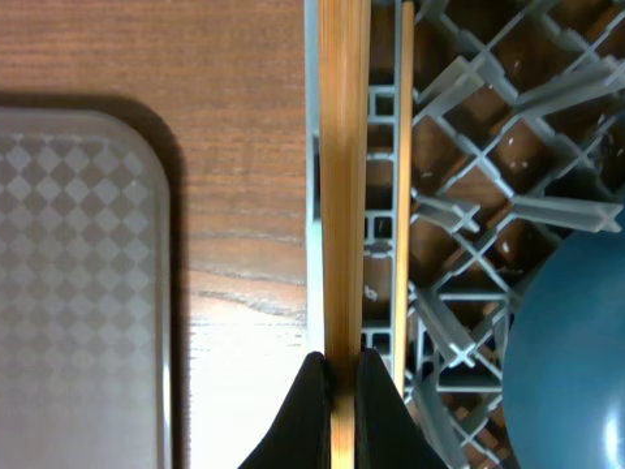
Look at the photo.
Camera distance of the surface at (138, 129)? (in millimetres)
roughly 253 mm

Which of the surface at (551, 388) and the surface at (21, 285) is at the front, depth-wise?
the surface at (551, 388)

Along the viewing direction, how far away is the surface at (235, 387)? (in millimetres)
roughly 270 mm

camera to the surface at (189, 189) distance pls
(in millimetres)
roughly 256 mm

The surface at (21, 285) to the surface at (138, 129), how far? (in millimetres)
roughly 122 mm

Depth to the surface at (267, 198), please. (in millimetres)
roughly 253 mm

